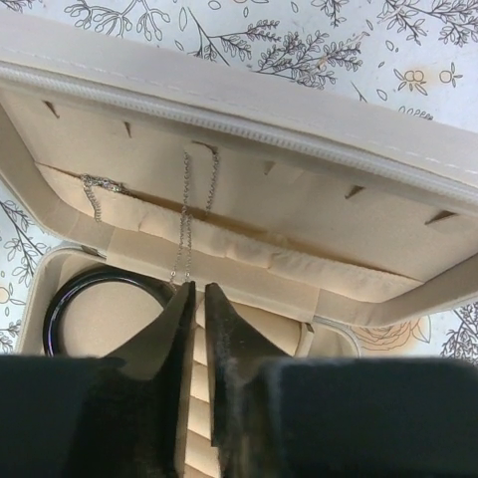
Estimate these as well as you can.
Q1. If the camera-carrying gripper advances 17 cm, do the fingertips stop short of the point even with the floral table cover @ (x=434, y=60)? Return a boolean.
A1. false

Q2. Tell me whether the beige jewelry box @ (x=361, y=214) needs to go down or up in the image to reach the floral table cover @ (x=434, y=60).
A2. up

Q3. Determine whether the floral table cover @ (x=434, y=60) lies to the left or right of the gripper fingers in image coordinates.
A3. right

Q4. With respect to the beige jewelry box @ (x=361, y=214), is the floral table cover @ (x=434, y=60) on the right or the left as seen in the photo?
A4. right

